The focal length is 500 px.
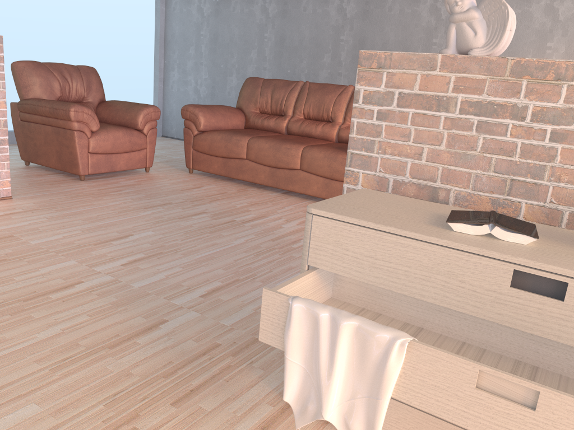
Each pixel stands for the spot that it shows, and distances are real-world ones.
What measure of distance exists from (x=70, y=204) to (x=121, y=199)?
1.20 feet

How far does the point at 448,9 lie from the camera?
1.57 meters

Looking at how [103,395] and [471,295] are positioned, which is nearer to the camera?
[471,295]

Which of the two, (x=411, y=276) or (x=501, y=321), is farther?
(x=411, y=276)

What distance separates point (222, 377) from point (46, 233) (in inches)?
66.4

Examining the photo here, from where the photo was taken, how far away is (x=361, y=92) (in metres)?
1.68

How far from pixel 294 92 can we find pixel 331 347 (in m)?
4.08

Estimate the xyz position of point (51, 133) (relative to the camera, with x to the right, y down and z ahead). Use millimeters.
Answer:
(-1933, -670, 4086)

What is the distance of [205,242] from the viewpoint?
2.88 meters

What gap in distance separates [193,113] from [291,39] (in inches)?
76.9

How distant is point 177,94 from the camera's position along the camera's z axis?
7.05 m

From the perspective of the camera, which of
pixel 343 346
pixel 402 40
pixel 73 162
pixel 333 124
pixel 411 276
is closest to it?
pixel 343 346

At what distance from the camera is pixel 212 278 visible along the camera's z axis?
2.37 m

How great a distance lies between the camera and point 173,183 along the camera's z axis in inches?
169

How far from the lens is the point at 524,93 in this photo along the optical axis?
141 cm

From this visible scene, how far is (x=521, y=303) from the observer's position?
3.54 ft

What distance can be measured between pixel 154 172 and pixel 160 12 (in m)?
3.24

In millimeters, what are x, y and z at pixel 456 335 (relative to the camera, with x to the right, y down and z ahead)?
(448, 318, 1314)

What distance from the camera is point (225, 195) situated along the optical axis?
160 inches

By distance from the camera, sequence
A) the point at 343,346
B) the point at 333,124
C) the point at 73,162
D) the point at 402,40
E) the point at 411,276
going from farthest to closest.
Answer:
the point at 402,40, the point at 333,124, the point at 73,162, the point at 411,276, the point at 343,346

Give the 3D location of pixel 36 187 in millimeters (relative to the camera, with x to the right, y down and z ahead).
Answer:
(-1898, -210, 3762)

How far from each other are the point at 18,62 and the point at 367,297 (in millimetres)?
4079
